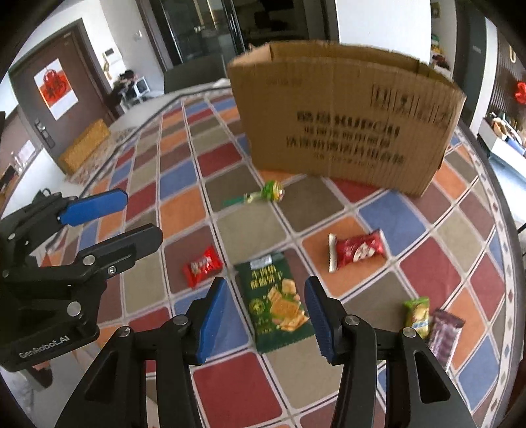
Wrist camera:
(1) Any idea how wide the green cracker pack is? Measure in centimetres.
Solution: Approximately 4.6 centimetres.
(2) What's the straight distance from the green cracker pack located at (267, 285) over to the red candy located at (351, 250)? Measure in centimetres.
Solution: Just about 8.1 centimetres.
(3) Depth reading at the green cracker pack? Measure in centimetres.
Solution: It's 17.2 centimetres away.
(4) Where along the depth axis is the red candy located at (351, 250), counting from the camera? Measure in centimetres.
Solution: Close to 16.9 centimetres.
